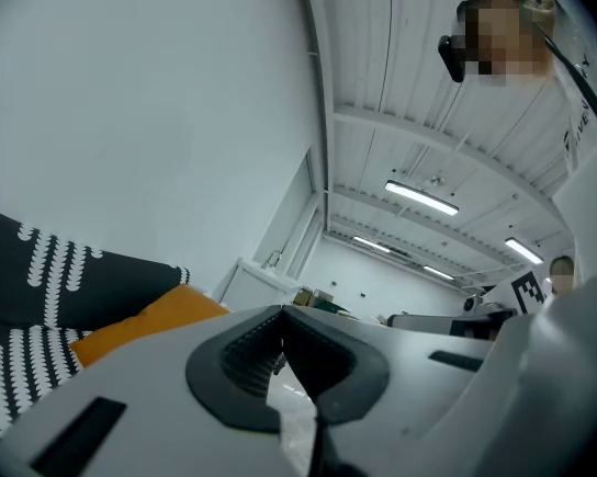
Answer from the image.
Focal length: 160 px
Could you tell me how far apart point (325, 148) and the orange cushion at (145, 320) really are, in centimetres? A rough figure will do.
288
What's the straight distance from point (165, 227) over to point (218, 231), in centimetres? A rough figure will do.
39
what is distance of point (161, 220) to the camera
Use centimetres. A rough figure will do.
60
